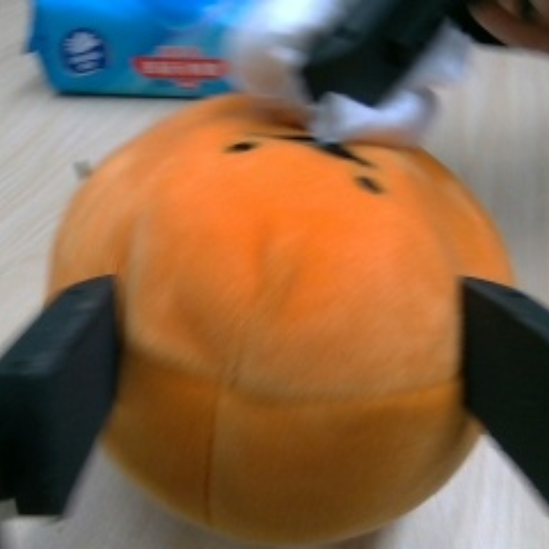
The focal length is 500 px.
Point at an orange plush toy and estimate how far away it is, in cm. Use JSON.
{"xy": [284, 321], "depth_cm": 7.4}
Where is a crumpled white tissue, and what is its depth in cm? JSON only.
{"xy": [273, 51], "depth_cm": 10.5}
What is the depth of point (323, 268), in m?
0.076
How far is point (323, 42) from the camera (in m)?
0.105
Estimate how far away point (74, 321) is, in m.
0.072
